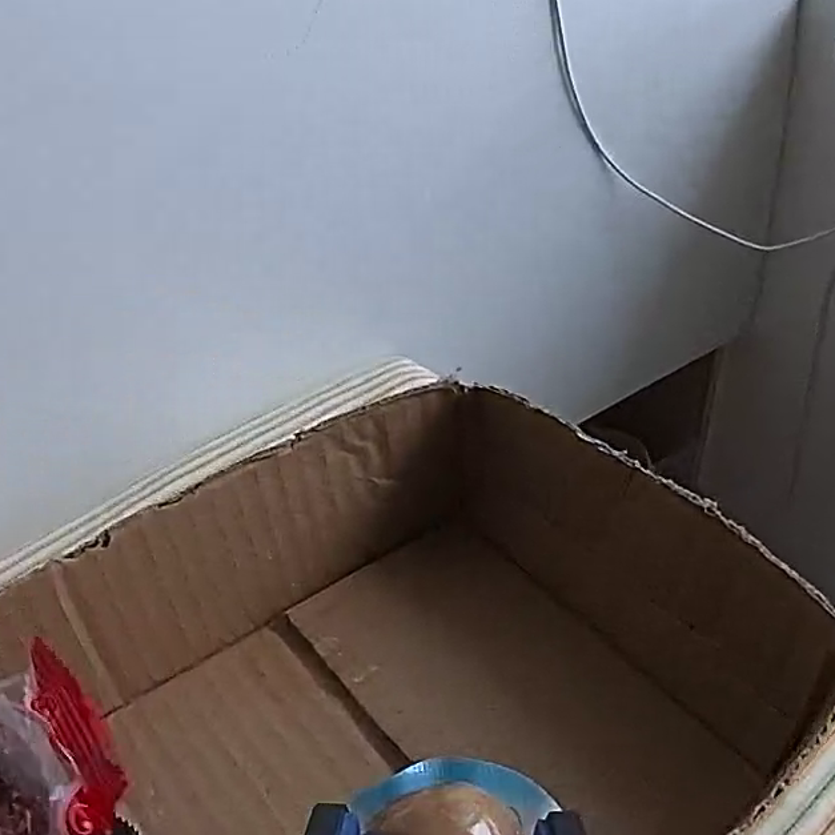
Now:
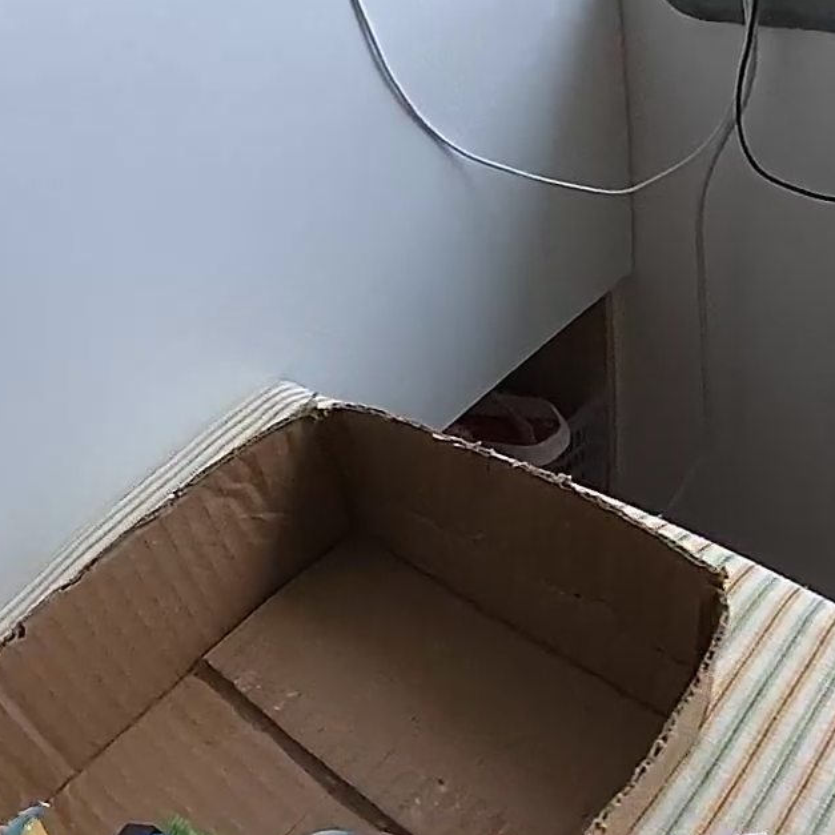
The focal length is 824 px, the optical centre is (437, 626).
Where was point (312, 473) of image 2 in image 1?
[436, 447]
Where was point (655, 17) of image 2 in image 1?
[825, 84]
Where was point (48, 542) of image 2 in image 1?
[133, 464]
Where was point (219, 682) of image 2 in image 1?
[296, 641]
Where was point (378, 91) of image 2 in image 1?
[554, 91]
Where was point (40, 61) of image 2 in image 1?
out of view
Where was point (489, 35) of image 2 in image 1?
[667, 63]
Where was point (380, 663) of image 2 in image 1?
[470, 655]
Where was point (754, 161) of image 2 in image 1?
out of view
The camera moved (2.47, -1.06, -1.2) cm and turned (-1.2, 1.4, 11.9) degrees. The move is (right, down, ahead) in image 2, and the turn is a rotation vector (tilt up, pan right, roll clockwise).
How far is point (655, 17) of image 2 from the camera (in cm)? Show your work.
Match in image 1: (825, 84)
Lens distortion: too large to triangulate
Depth ≈ 46.9 cm
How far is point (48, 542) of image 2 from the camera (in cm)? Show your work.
Match in image 1: (133, 464)
Lens distortion: too large to triangulate
Depth ≈ 35.8 cm
